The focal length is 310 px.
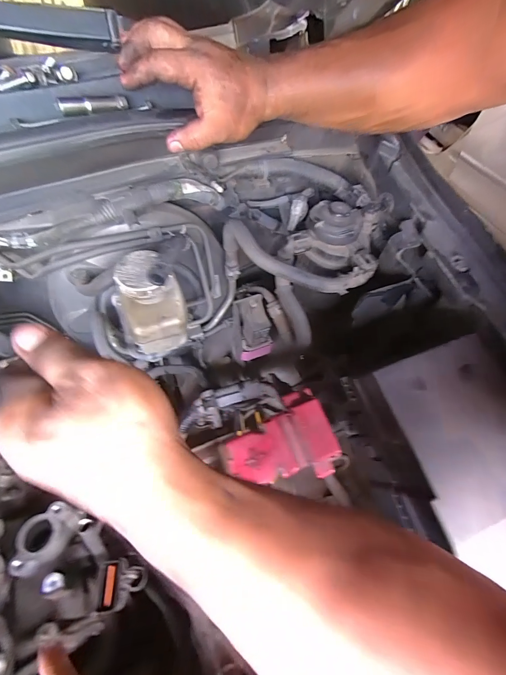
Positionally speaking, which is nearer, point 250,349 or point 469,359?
point 469,359

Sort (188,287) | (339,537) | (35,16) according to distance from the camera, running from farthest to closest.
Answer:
(188,287) → (35,16) → (339,537)

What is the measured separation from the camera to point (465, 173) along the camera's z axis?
1.807m

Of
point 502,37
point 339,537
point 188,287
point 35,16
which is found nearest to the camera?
point 339,537

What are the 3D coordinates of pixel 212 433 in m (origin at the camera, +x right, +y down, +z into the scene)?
(-0.067, 0.156, 0.503)

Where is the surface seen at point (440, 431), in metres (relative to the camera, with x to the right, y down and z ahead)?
(0.168, 0.084, 0.277)

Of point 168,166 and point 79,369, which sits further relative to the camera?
point 168,166

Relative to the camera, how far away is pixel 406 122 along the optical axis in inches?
12.91

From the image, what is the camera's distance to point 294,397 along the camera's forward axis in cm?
30.6

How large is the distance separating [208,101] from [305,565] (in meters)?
0.375

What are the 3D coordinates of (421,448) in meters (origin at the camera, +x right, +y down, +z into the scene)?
(0.146, 0.096, 0.268)

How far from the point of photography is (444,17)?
0.868 ft

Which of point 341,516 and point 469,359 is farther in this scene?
point 469,359

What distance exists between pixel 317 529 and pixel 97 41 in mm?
467

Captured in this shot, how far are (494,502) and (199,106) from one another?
0.458 m

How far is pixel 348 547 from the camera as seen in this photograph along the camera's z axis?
14.9cm

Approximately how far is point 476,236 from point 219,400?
1.266 feet

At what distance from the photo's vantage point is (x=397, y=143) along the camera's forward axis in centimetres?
39.7

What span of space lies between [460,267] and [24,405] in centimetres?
41.0

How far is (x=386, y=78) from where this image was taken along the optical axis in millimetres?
299

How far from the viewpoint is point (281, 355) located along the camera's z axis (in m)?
0.540

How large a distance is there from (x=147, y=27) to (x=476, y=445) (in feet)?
1.590

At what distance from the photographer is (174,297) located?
0.336 m
